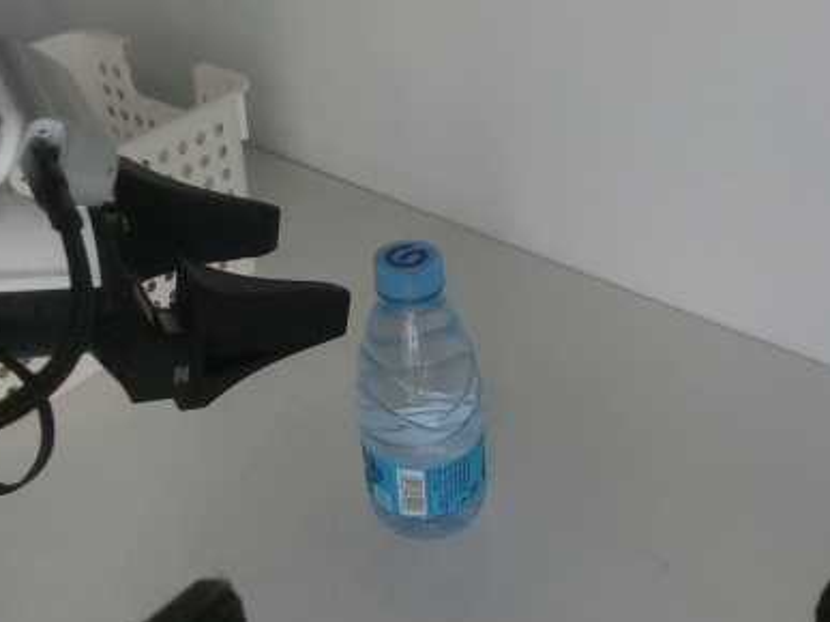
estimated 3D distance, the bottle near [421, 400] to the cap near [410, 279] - 6.1 cm.
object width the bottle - 6.1 cm.
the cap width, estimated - 3.1 cm.
